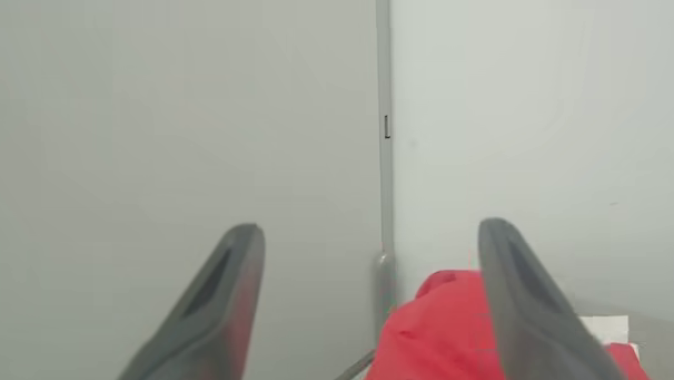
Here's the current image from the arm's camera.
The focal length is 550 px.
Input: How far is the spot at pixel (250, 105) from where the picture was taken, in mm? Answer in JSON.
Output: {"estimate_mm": 632}
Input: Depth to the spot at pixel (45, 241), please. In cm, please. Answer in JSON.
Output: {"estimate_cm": 48.6}
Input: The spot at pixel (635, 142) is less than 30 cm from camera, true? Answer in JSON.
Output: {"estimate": false}
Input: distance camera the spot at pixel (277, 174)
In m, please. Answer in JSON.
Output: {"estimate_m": 0.676}
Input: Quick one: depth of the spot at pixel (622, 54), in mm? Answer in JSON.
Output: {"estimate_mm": 602}
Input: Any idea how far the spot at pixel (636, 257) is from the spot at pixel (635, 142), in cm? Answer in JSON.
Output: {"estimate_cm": 14.8}
